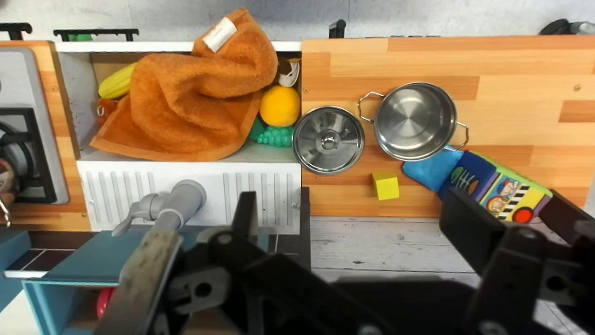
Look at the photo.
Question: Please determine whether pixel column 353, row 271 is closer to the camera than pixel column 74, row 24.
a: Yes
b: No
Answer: a: Yes

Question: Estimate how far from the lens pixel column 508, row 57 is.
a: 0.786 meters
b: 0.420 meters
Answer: b: 0.420 meters

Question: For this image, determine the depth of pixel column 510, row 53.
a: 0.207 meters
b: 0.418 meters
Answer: b: 0.418 meters

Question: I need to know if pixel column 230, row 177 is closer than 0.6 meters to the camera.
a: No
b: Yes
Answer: b: Yes

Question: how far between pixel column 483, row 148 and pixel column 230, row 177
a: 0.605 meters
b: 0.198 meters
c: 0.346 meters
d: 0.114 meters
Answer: c: 0.346 meters

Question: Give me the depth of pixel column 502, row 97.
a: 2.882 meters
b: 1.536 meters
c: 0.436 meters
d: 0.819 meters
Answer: c: 0.436 meters

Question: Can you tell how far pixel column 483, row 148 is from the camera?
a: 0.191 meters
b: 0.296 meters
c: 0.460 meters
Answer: c: 0.460 meters

